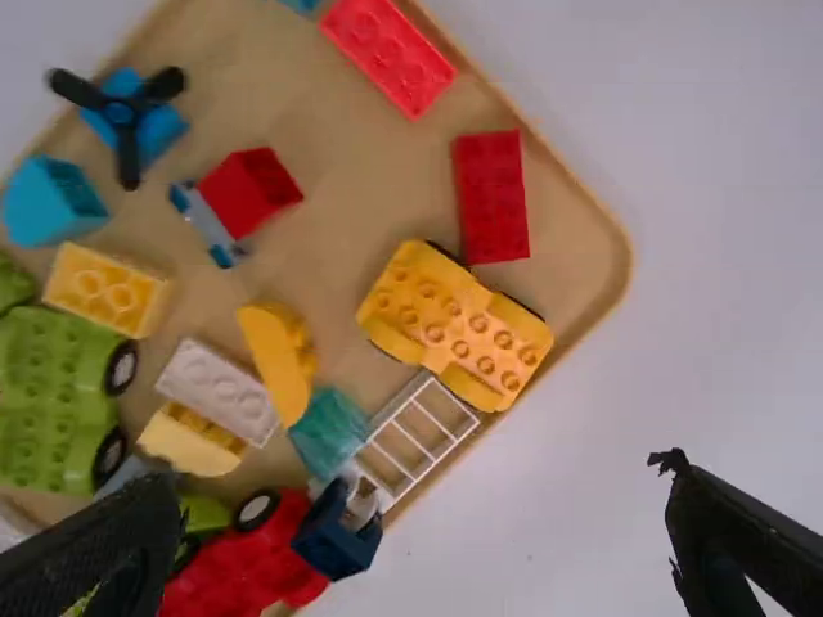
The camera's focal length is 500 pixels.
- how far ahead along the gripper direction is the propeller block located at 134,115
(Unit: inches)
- roughly 6.9 inches
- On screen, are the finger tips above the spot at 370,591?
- yes
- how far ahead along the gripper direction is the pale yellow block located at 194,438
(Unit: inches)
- roughly 4.9 inches
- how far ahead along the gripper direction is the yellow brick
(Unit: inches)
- roughly 6.0 inches
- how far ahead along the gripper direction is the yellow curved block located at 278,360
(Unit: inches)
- roughly 5.5 inches
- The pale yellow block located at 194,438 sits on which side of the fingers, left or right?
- left
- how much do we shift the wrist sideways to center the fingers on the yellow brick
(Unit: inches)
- 6.0 inches to the left
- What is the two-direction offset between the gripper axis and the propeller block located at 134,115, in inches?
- 5.2 inches to the left / 2.1 inches up
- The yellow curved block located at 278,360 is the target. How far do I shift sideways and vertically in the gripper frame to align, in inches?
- 2.8 inches to the left / 2.2 inches down
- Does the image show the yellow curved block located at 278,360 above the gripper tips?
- yes
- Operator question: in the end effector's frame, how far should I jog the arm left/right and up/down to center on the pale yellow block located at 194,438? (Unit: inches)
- 4.5 inches to the left / 3.6 inches down
